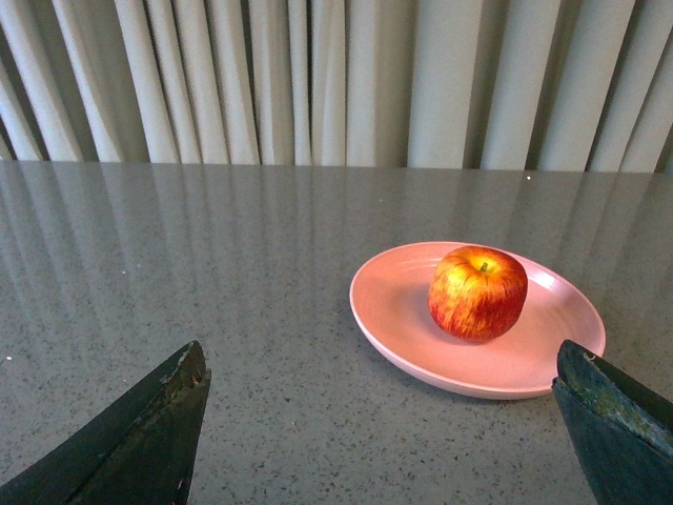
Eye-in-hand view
<question>how much farther is pixel [570, 154] compared to pixel [619, 233]</question>
<answer>Relative to pixel [619, 233], pixel [570, 154] is further back by 19.0 cm.</answer>
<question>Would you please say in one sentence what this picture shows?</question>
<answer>A red and yellow apple sits on a pink plate on a speckled grey surface, with two dark gripper fingers at the edges of the view.</answer>
<question>quick check: the plate at pixel [400, 327] or the apple at pixel [478, 294] closer to cam?</question>
<answer>Looking at the plate at pixel [400, 327] and the apple at pixel [478, 294], what sits nearer the lens is the apple.</answer>
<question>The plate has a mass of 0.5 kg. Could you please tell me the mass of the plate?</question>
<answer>0.5 kg</answer>
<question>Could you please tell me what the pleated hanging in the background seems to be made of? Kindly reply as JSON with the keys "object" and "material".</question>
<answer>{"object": "curtain", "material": "fabric"}</answer>
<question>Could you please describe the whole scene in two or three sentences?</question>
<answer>A smooth grey tabletop with small speckles fills most of the view, and a round pink plate holding a red and yellow apple rests on its right side. Pale pleated curtains hang behind the table. Two dark gripper fingers reach in from the lower left and lower right corners.</answer>
